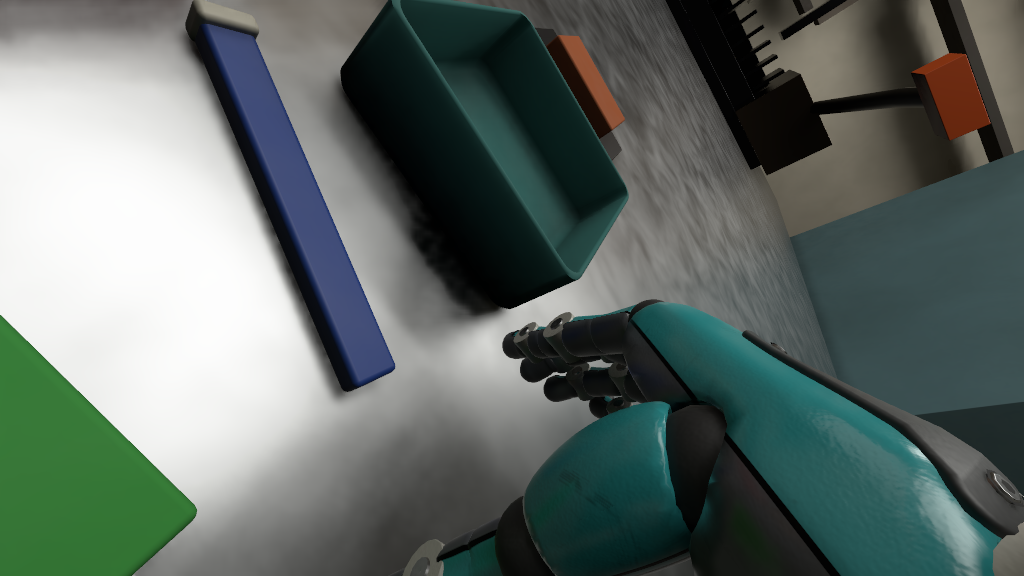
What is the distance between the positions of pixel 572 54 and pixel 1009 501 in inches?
14.79

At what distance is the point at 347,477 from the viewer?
0.118m

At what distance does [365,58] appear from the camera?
6.16 inches

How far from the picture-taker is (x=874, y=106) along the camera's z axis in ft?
4.577

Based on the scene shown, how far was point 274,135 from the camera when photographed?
5.07 inches

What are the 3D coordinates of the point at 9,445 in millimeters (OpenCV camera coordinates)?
(-81, 26, 65)

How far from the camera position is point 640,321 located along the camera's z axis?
0.081m

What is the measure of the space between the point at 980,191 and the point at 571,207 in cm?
262.1

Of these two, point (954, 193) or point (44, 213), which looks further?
point (954, 193)

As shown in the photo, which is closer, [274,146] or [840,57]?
[274,146]

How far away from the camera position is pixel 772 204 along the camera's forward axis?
2.377 metres

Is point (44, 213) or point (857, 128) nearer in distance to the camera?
point (44, 213)

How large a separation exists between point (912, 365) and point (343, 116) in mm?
1821

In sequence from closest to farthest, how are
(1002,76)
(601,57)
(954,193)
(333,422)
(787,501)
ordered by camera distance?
(787,501), (333,422), (601,57), (954,193), (1002,76)

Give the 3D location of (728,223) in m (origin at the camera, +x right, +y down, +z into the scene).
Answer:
(0.453, -0.135, 0.841)

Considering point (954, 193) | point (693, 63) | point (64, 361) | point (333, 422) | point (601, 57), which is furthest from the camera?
point (954, 193)

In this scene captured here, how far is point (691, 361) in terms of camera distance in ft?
0.207

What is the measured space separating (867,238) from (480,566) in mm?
2662

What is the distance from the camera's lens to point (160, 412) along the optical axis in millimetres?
93

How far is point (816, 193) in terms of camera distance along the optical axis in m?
3.435

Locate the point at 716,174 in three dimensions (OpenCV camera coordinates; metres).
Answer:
(0.499, -0.277, 0.980)

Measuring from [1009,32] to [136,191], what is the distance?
4.455 metres

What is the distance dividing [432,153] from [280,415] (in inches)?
4.31
